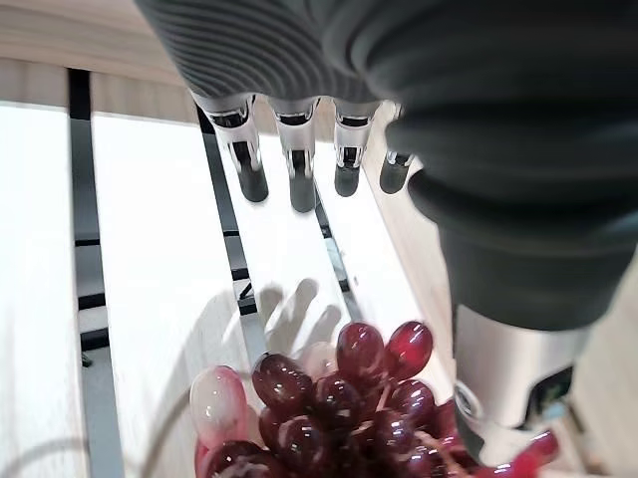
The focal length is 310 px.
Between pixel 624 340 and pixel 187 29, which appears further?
pixel 624 340

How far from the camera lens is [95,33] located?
19.0 cm

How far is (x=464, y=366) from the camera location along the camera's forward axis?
0.232 ft

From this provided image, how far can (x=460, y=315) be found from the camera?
0.213 feet

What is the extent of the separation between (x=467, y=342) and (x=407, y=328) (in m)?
0.085

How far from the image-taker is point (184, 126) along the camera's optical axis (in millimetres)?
211

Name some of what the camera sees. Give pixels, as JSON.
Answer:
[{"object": "glossy dark-red berries", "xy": [340, 397]}]

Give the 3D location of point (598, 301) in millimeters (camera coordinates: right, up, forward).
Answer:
(45, -7, 51)

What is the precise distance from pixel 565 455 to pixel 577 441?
0.011 meters

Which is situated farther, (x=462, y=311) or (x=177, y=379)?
(x=177, y=379)

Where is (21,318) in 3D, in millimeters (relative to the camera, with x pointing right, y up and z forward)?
(-124, -25, 128)

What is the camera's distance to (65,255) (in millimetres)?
148

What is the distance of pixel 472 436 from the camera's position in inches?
3.12

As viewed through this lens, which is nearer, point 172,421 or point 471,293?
point 471,293

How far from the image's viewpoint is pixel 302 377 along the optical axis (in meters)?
0.127

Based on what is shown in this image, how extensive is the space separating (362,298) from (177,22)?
18.7 centimetres

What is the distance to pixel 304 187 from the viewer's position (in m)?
0.168

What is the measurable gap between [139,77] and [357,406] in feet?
0.777
